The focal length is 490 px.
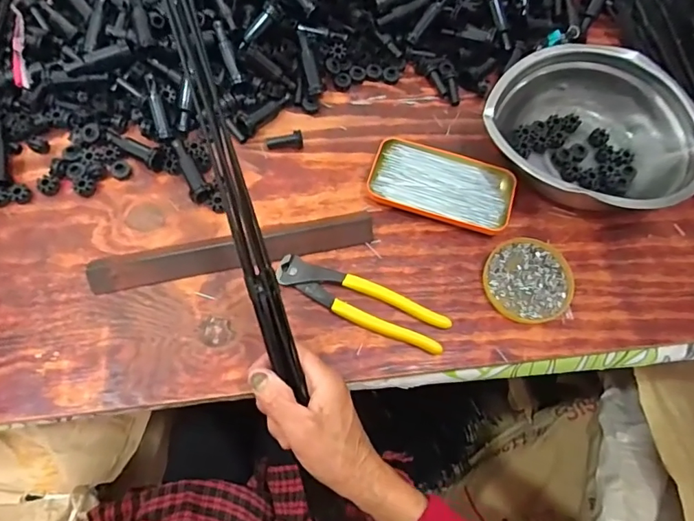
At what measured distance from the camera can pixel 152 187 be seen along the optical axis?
0.49 m

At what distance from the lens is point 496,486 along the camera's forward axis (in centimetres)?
96.6

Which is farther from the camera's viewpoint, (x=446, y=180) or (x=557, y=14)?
(x=557, y=14)

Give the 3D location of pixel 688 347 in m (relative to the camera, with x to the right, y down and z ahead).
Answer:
(0.341, 0.087, 0.488)

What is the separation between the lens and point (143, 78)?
19.67 inches

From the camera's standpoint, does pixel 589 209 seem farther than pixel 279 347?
Yes

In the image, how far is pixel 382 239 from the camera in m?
0.49

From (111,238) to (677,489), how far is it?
67.5cm

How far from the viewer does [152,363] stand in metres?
0.44

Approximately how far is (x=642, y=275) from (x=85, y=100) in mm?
605

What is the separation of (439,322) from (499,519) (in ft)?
2.33

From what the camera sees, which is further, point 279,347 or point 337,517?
point 337,517

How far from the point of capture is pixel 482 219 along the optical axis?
49.3 cm

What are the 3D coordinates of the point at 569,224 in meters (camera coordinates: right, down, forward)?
(0.231, -0.037, 0.507)

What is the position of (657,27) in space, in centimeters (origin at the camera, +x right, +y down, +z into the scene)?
(37.8, -28.4, 59.6)

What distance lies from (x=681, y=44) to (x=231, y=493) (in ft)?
2.48

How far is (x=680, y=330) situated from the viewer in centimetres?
47.7

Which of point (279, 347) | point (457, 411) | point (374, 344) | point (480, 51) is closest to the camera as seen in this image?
point (279, 347)

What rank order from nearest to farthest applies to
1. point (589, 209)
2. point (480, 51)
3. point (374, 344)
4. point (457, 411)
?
point (374, 344) < point (589, 209) < point (480, 51) < point (457, 411)

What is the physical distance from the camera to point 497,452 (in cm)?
97.5

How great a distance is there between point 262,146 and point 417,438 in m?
0.85

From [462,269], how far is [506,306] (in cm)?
5.4

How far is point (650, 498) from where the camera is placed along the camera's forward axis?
1.927 feet
